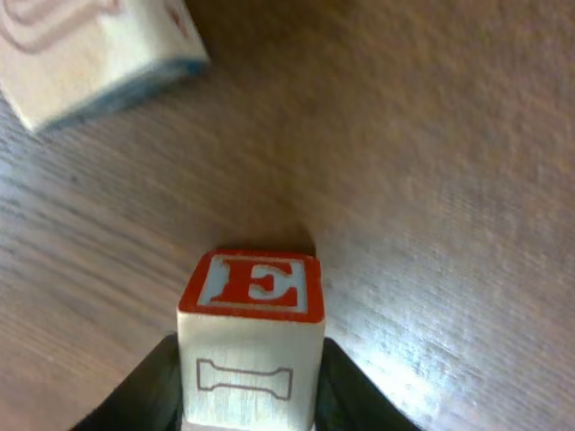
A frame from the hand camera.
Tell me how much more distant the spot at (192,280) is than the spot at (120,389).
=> 23 mm
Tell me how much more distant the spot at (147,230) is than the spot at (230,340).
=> 29 mm
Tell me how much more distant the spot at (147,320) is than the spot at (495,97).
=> 21 mm
